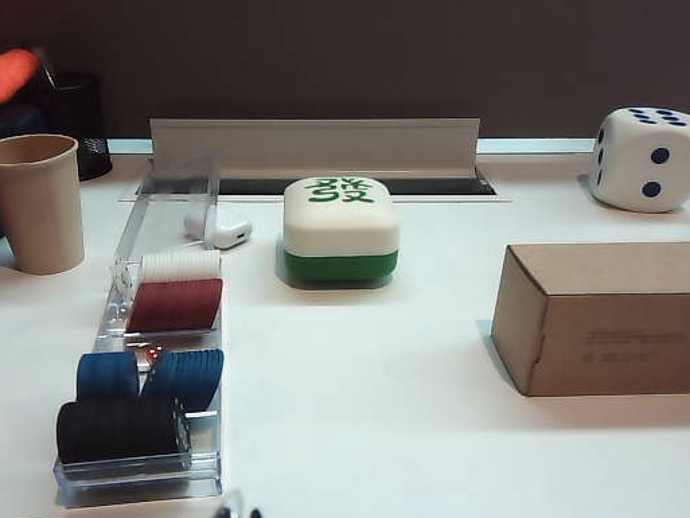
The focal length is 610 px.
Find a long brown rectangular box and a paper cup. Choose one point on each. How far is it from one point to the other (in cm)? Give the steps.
Long brown rectangular box: pixel (608, 318), depth ≈ 32.8 cm
Paper cup: pixel (31, 201), depth ≈ 44.8 cm
Gap in the image plane ≈ 36.9 cm
Depth gap = 44.8 − 32.8 = 12.0 cm
Straight-line distance = √(gap in the image plane² + depth gap²) = √(36.9² + 12.0²) = 38.8 cm
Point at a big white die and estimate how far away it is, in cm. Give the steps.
Pixel: (648, 158)
Opposite edges: (637, 211), (660, 109)
Apparent size = √((660 − 637)² + (211 − 109)²) = 105 px
True size ≈ 9.9 cm
Distance = focal length × true size / apparent size = 610 × 9.9 / 105 = 57.5 cm
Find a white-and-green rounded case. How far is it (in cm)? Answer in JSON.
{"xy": [342, 228], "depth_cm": 43.4}
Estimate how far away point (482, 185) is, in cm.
64.9
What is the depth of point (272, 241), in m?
0.533
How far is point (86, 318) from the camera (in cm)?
42.8
